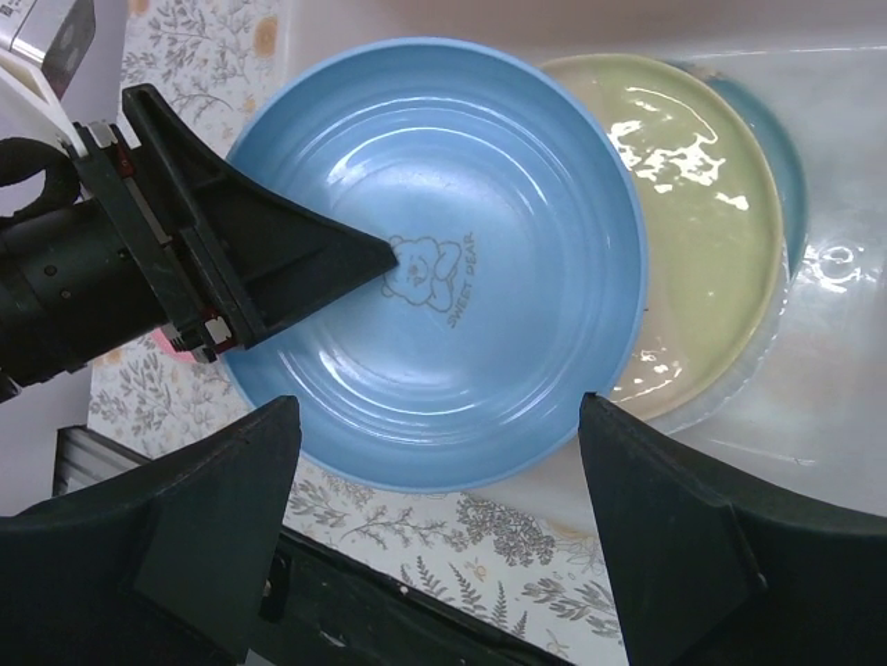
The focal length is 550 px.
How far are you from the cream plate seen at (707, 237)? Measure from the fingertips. about 20.2 cm
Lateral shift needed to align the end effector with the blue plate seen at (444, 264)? 0.1 cm to the right
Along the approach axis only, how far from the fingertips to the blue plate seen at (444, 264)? about 11.3 cm
